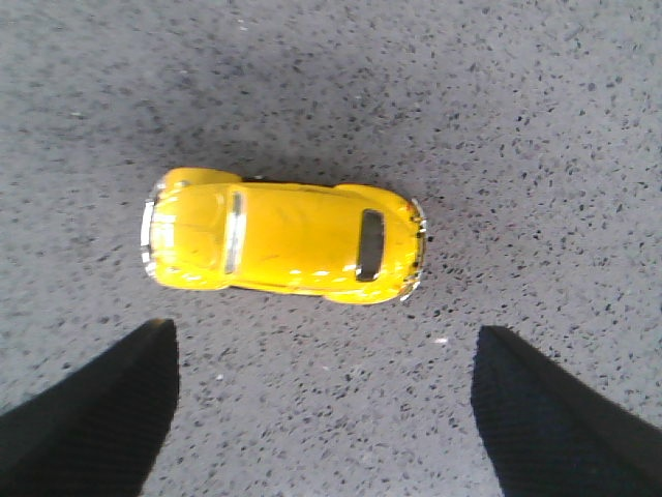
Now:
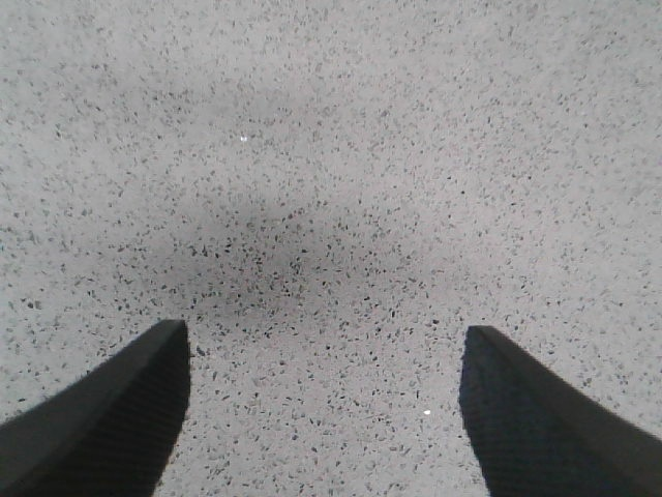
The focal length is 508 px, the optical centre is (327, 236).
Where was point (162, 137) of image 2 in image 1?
[203, 422]
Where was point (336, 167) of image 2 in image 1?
[434, 456]
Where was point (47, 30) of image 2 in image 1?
[32, 267]
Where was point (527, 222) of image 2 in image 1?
out of view
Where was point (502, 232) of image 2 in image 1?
out of view
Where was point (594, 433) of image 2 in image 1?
on the gripper
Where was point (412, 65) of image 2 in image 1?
[542, 289]
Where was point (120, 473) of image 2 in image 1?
on the gripper
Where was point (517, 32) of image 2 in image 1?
out of view
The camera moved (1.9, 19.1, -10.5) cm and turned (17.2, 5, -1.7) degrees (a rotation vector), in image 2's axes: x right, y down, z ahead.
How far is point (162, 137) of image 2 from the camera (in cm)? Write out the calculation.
Same point in image 1: (203, 422)
Lens distortion: small
Corrected for the turn = (203, 422) rotated by (-17.2, -5, 1.7) degrees = (118, 627)
Shift in y = 627 - 137 = 490 px
Pixels from centre = 627 - 236 = 391 px
Depth = (focal length · move down - pixels from centre · move ahead) / shift = (508 · 19.1 - 391 · (-10.5)) / 490 = (9702.8 - (-4105.5)) / 490 = 13808.3 / 490 = 28.2 cm
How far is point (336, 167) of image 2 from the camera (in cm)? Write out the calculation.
Same point in image 1: (434, 456)
Lens distortion: small
Corrected for the turn = (434, 456) rotated by (-17.2, -5, 1.7) degrees = (395, 669)
Shift in y = 669 - 167 = 502 px
Pixels from centre = 669 - 236 = 433 px
Depth = (focal length · move down - pixels from centre · move ahead) / shift = (508 · 19.1 - 433 · (-10.5)) / 502 = (9702.8 - (-4546.5)) / 502 = 14249.3 / 502 = 28.4 cm
